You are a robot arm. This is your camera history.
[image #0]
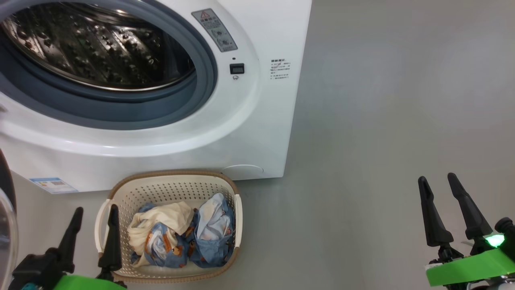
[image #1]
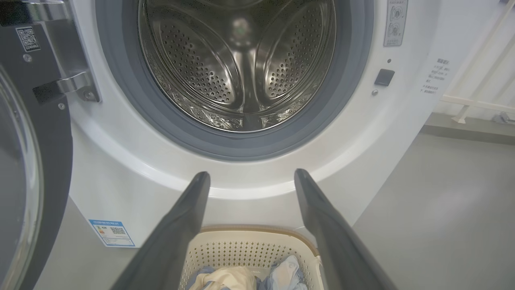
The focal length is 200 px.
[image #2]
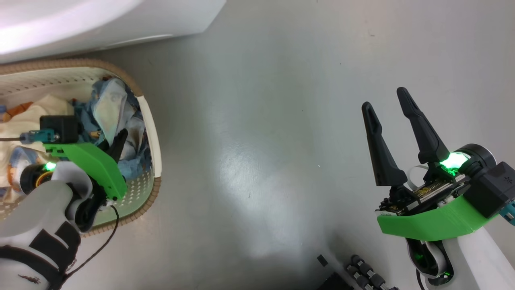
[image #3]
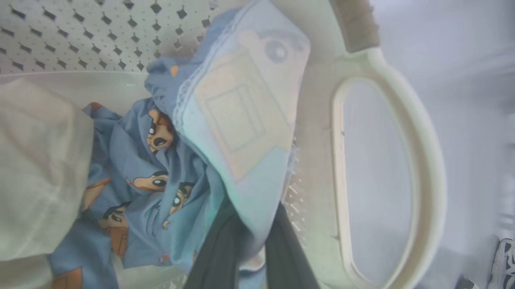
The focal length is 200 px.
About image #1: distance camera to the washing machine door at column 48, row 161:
20.3 cm
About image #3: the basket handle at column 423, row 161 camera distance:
7.2 cm
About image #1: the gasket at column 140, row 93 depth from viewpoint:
25.9 cm
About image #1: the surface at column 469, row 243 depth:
61.8 cm
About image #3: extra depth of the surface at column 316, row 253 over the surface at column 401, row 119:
4.4 cm
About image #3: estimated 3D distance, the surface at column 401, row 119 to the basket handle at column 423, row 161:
1.7 cm
